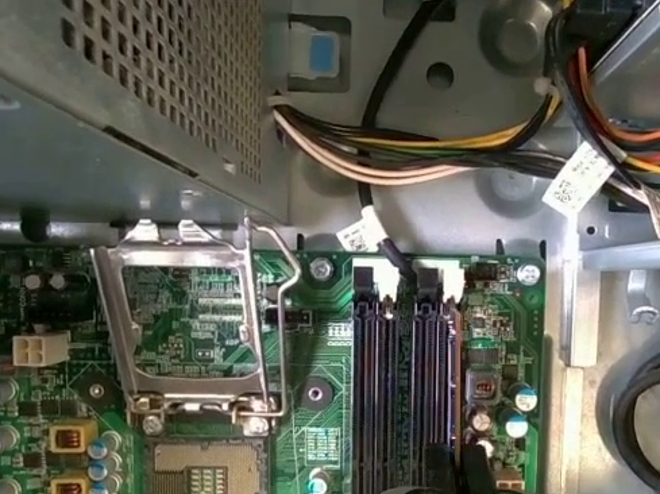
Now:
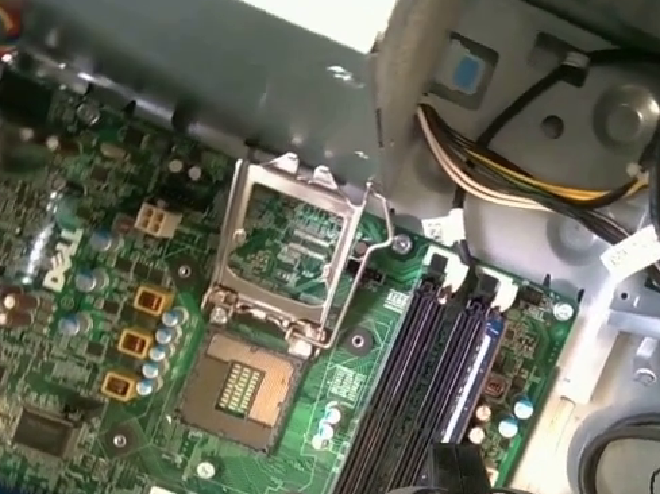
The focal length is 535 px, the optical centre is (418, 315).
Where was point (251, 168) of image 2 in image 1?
[110, 252]
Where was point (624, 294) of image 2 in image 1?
[590, 229]
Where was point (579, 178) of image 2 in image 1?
[491, 121]
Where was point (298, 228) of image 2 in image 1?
[202, 296]
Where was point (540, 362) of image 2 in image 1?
[525, 339]
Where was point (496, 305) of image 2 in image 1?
[448, 298]
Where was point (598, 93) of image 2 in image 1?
[477, 19]
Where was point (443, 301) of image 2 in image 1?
[389, 316]
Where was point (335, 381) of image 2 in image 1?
[308, 446]
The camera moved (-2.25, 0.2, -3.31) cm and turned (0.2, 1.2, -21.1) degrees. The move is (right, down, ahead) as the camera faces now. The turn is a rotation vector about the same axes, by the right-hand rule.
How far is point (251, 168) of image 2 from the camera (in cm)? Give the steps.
Match in image 1: (110, 252)
Lens distortion: small
Corrected for the turn = (110, 252) rotated by (-0.2, -1.2, 21.1) degrees = (139, 143)
Disparity in x = 139 - 251 = -112 px
Pixels from centre = 139 - 418 = -279 px
Depth = (focal length × move right - pixels from centre × move ahead) / disparity = (535 × (-2.25) - (-279) × (-3.31)) / (-112) = (-1203.75 - 923.49) / (-112) = -2127.24 / (-112) = 19.0 cm
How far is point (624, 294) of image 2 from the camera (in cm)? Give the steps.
Match in image 1: (590, 229)
Lens distortion: small
Corrected for the turn = (590, 229) rotated by (-0.2, -1.2, 21.1) degrees = (597, 297)
Disparity in x = 597 - 624 = -27 px
Pixels from centre = 597 - 418 = 179 px
Depth = (focal length × move right - pixels from centre × move ahead) / disparity = (535 × (-2.25) - 179 × (-3.31)) / (-27) = (-1203.75 - (-592.49)) / (-27) = -611.26 / (-27) = 22.6 cm
